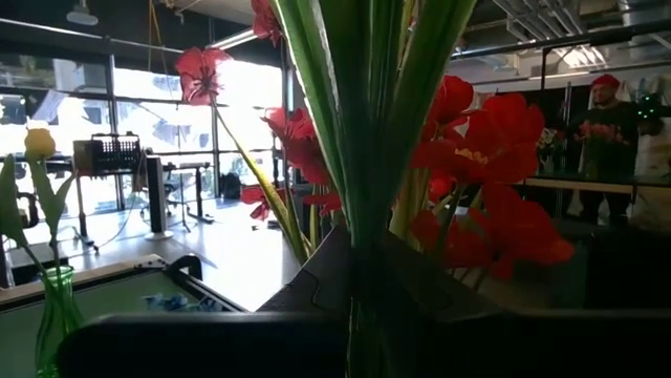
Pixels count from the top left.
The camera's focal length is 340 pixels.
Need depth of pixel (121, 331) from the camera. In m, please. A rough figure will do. 0.03 m
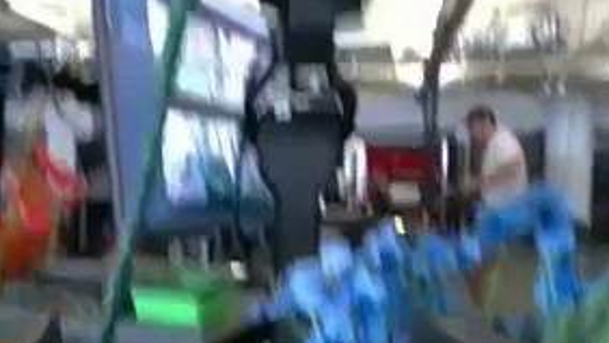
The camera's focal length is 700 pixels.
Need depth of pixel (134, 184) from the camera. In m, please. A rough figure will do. 0.89 m
